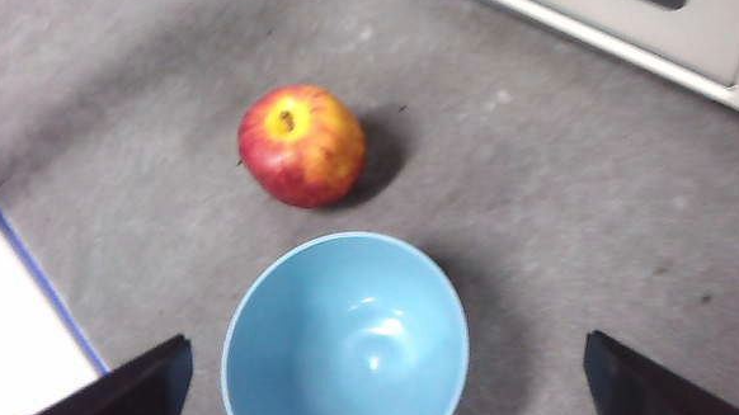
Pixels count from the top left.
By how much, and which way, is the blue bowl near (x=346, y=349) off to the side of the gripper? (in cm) left: 2.4
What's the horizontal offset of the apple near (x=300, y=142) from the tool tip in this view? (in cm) left: 5.1
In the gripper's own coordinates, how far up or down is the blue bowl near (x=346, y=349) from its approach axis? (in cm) down: 11.5
